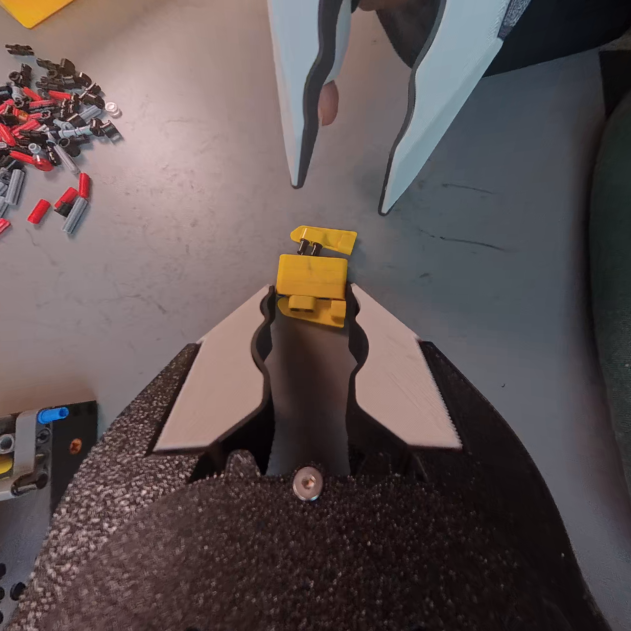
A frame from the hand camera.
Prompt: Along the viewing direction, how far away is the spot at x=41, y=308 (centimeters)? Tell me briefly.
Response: The depth is 15 cm.

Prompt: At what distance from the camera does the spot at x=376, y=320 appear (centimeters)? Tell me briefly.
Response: 11 cm or so.

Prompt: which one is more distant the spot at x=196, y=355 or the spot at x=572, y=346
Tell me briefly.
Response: The spot at x=572, y=346, it's more distant.

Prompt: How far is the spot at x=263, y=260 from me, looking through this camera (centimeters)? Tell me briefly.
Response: Its depth is about 16 cm.

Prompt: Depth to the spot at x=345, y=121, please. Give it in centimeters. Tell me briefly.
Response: Maybe 18 cm.

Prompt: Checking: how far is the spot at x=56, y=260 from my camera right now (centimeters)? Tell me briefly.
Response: 16 cm.

